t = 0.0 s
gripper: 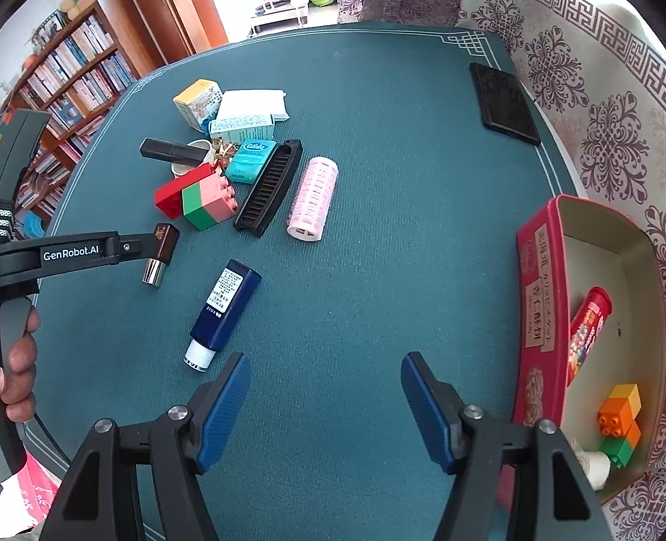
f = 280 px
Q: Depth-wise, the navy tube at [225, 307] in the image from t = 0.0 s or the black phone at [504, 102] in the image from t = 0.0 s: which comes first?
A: Looking at the navy tube at [225, 307] in the image from t = 0.0 s and the black phone at [504, 102] in the image from t = 0.0 s, what sits nearer the lens is the navy tube.
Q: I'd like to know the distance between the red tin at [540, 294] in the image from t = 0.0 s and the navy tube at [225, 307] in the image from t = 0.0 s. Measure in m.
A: The direct distance between the red tin at [540, 294] in the image from t = 0.0 s and the navy tube at [225, 307] in the image from t = 0.0 s works out to 0.226 meters.
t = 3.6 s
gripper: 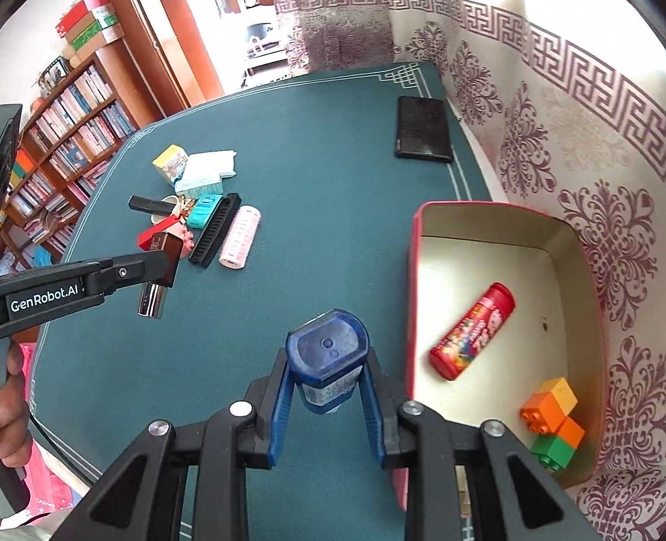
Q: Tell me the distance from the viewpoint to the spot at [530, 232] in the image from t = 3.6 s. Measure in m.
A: From the lens, the spot at [530, 232] in the image from t = 3.6 s is about 0.228 meters away.
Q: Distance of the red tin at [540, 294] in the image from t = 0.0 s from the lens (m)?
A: The depth at the red tin at [540, 294] in the image from t = 0.0 s is 0.155 meters.
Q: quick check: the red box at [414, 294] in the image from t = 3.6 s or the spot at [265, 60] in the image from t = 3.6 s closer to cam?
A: Of the red box at [414, 294] in the image from t = 3.6 s and the spot at [265, 60] in the image from t = 3.6 s, the lower depth value goes to the red box at [414, 294] in the image from t = 3.6 s.
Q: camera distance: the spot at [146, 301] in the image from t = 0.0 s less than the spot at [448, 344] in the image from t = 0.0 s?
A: no
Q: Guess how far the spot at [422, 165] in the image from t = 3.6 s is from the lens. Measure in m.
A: The depth of the spot at [422, 165] in the image from t = 3.6 s is 0.319 meters.
